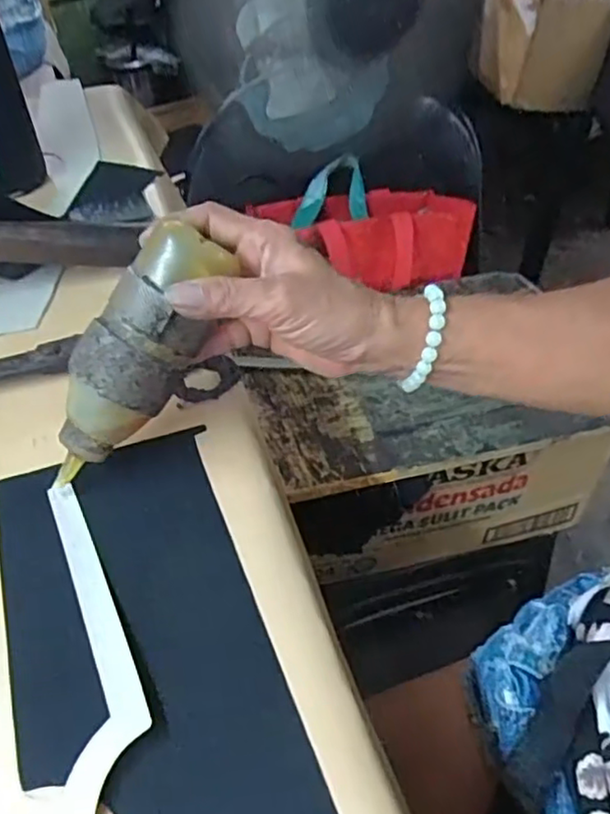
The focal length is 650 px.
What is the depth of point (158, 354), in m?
0.30
